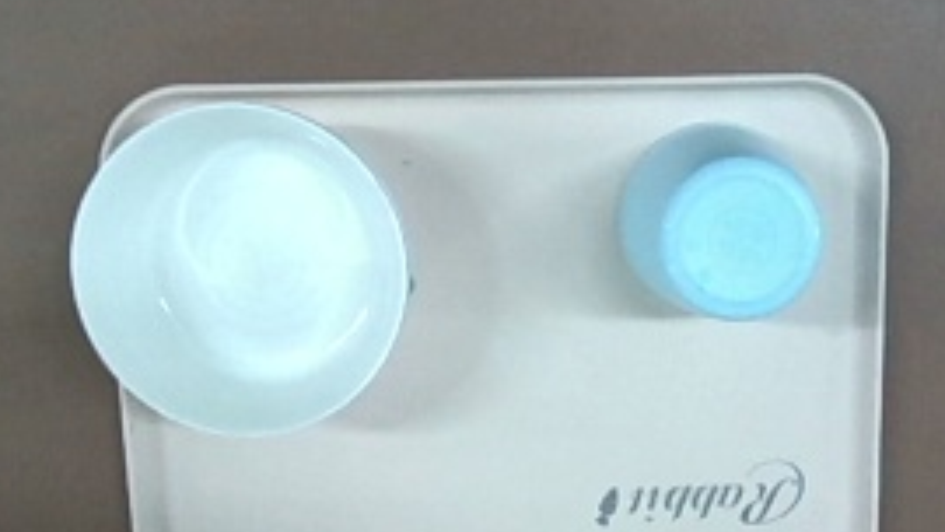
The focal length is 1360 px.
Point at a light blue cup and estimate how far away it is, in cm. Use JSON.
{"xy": [722, 232], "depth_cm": 45.7}
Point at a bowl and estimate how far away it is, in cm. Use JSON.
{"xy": [239, 250], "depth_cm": 52.5}
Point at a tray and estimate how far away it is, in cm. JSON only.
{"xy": [565, 446], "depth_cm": 56.1}
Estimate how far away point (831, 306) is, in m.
0.553
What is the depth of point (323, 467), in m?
0.559
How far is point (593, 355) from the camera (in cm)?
55.4
